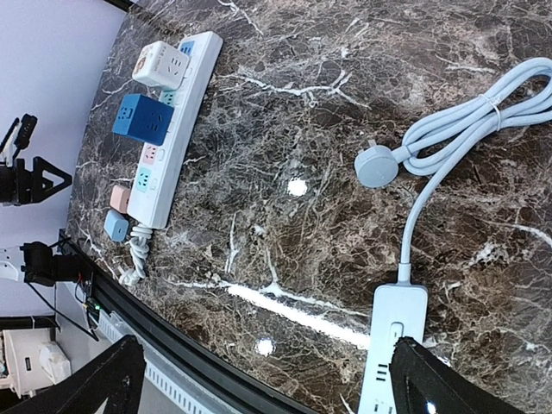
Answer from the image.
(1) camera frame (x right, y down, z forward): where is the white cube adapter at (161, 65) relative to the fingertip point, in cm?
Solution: -14.5, -24.6, 26.0
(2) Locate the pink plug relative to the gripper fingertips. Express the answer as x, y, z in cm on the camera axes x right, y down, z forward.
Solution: -24.5, -7.6, 36.2
